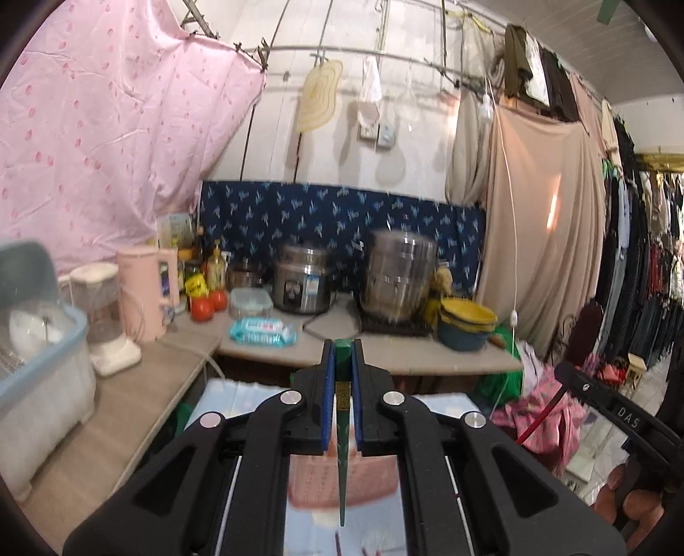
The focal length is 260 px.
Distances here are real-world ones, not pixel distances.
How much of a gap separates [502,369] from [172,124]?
154.4 centimetres

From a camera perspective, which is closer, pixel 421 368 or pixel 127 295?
pixel 127 295

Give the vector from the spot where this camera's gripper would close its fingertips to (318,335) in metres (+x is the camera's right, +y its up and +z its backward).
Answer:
(-0.079, -0.160, -0.732)

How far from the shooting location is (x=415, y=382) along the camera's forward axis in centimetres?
89.2

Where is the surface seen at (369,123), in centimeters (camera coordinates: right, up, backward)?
(11.7, 66.6, -99.5)

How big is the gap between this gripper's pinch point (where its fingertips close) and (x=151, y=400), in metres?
0.495

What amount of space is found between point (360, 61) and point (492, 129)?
2.631 ft

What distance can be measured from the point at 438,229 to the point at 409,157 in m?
0.417

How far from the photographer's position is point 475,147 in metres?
1.107

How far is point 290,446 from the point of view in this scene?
6.6 centimetres

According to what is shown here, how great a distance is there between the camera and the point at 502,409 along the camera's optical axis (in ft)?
2.901

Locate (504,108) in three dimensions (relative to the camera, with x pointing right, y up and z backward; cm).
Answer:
(84.6, 88.6, -96.9)

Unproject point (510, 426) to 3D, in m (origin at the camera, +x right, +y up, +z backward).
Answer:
(0.711, -0.629, -0.815)

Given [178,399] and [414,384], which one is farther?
[414,384]

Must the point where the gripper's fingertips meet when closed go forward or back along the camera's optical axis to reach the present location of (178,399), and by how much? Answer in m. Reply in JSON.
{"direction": "forward", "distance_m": 0.289}

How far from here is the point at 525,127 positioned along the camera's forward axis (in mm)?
963

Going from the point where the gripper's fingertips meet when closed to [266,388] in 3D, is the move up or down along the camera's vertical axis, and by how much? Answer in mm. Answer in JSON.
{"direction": "down", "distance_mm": 229}

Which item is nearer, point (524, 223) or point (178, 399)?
point (178, 399)

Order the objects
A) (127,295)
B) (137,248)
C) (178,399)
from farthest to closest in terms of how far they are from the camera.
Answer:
(137,248)
(127,295)
(178,399)

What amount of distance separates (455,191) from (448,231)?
0.807ft

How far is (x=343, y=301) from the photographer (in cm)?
123.8

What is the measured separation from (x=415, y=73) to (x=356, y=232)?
3.361 feet

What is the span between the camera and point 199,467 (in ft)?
0.141

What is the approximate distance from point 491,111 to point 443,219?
0.600 meters

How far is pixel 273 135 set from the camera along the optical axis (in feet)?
3.872

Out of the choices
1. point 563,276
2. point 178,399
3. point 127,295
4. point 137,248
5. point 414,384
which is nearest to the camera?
point 178,399

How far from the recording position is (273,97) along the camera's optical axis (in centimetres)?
112.2
